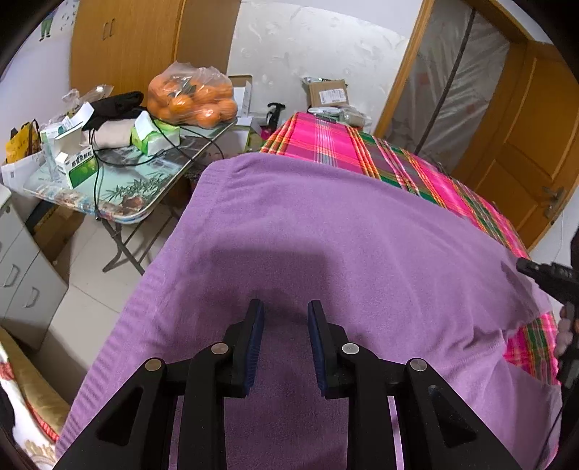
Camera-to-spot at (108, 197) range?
roughly 0.326 meters

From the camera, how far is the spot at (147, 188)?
roughly 0.363 meters

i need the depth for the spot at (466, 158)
roughly 1.216 meters

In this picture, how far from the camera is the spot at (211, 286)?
roughly 0.127 meters

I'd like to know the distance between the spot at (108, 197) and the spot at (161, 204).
roughly 0.811 meters

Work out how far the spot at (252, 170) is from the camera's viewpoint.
roughly 0.207 meters

